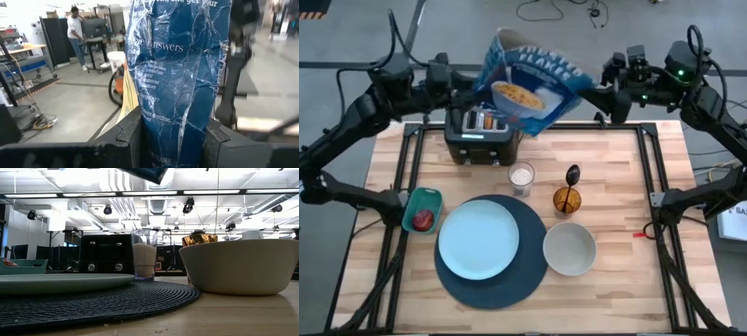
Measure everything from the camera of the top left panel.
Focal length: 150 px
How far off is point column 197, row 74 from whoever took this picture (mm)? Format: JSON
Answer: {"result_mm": 68}
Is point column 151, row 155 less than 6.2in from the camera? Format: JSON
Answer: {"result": true}
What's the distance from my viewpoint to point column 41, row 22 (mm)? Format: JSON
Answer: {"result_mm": 4721}
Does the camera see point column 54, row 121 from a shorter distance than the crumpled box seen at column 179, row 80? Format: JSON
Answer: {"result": false}
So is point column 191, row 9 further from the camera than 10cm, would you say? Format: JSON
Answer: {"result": false}
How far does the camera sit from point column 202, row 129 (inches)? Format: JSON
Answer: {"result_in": 2.8}
